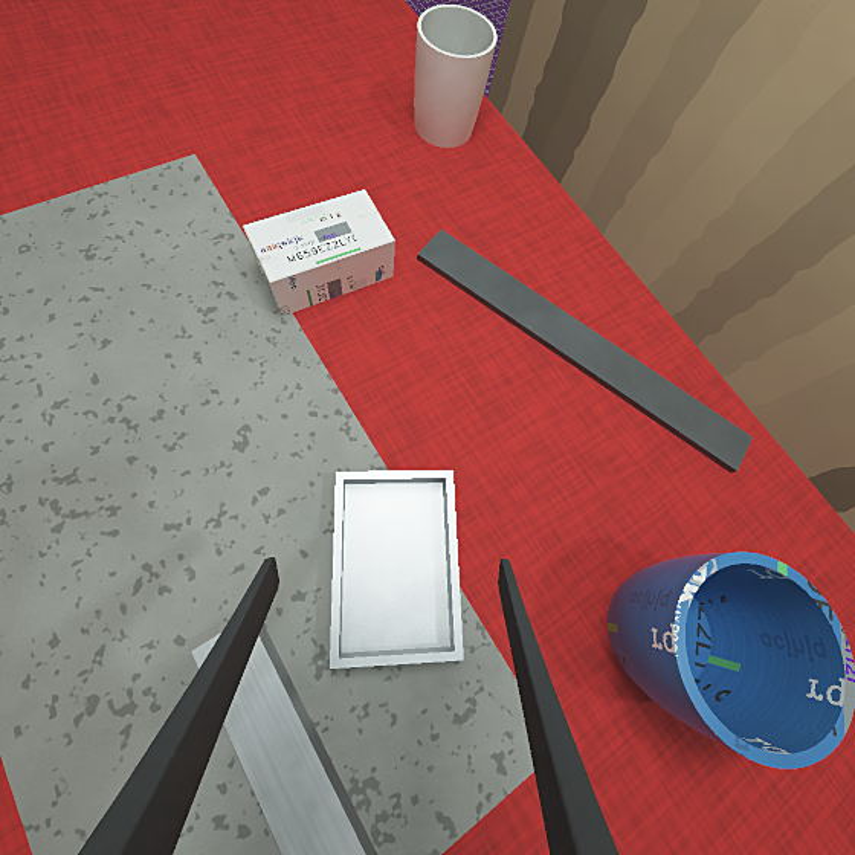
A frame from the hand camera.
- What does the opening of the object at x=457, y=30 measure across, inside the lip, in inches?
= 2
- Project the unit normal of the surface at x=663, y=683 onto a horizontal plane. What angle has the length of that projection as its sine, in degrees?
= 88
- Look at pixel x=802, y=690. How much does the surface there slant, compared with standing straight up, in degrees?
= 1
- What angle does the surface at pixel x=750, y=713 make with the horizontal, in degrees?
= 85
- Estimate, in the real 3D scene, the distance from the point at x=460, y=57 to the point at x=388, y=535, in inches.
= 12
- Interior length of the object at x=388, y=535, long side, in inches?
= 3
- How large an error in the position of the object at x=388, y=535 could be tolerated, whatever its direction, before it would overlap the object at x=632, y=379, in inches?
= 4
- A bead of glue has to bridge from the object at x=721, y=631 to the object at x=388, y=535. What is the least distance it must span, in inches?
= 3
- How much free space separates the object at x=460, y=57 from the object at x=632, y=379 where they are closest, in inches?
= 3
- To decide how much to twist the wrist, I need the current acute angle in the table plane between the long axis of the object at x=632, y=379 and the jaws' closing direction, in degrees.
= 36
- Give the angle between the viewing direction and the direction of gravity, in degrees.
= 20
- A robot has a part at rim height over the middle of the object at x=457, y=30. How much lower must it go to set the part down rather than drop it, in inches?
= 2
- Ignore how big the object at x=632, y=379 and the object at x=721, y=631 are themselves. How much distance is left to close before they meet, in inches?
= 3
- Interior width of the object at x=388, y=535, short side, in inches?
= 2
